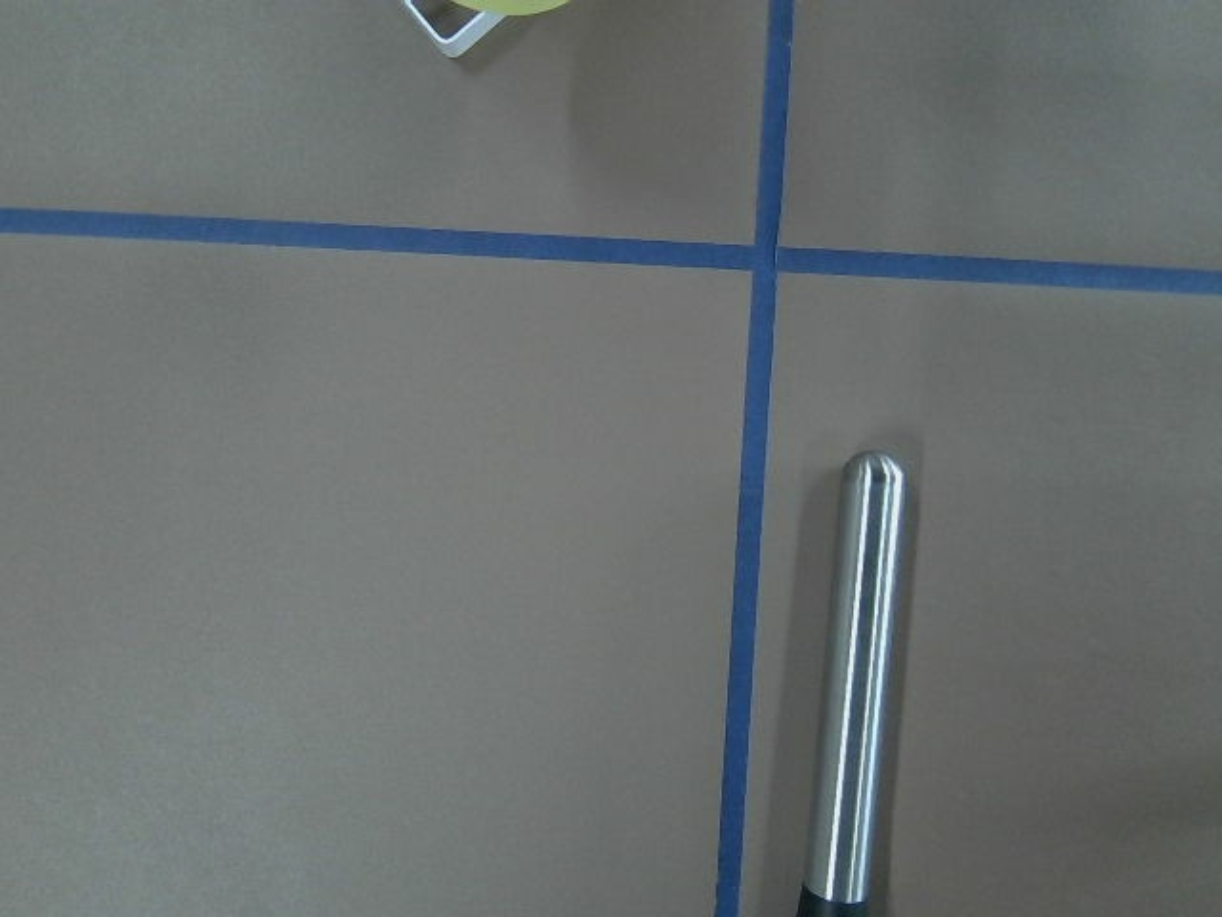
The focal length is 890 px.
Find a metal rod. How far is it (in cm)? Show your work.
Position in the image: (871, 486)
Edge pixels: (825, 683), (884, 689)
Span in the image = sqrt((884 - 825)^2 + (689 - 683)^2) = 59 px
Physical span ≈ 2.2 cm
Depth = focal length * physical span / span in the image = 890 * 2.2 / 59 = 33.2 cm
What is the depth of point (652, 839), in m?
0.363
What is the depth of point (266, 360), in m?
0.354
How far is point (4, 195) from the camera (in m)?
0.352
